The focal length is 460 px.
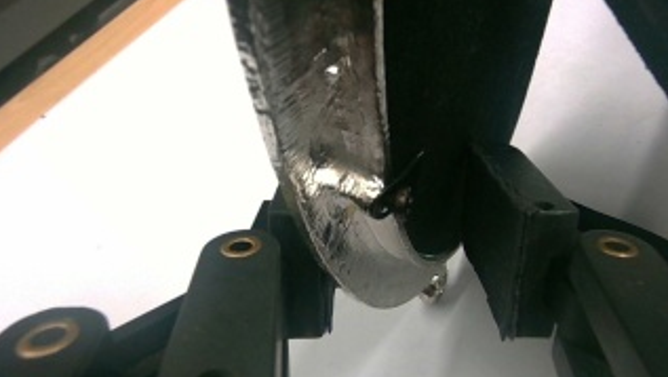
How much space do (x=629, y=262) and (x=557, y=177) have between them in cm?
10.3

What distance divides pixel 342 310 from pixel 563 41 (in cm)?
16.2

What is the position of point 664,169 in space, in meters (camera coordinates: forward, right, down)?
(0.153, 0.118, -0.007)

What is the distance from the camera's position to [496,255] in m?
0.09

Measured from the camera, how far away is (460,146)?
9.6cm

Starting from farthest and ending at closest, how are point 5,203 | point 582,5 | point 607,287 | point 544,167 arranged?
point 5,203 → point 582,5 → point 544,167 → point 607,287

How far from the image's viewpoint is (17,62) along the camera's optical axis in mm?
1537

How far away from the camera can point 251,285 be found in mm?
69

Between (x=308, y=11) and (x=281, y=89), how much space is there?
11 mm

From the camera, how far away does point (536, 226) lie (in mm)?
77

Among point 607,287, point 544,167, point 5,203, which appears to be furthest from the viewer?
point 5,203

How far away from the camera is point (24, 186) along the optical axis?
0.855ft

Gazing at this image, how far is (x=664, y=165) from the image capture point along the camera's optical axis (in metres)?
0.15

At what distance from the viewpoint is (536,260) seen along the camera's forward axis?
0.08 m

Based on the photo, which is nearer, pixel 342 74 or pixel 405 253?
pixel 342 74

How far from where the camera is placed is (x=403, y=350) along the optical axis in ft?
0.47

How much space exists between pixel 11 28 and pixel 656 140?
5.968 ft

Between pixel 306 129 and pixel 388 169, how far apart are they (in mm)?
19

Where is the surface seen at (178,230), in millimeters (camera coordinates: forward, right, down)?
(206, -67, 19)

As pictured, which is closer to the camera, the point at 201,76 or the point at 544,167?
the point at 544,167

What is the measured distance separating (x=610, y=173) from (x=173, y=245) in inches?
6.96

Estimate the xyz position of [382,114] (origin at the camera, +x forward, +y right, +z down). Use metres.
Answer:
(0.073, 0.008, -0.012)

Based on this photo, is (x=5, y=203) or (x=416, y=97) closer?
(x=416, y=97)
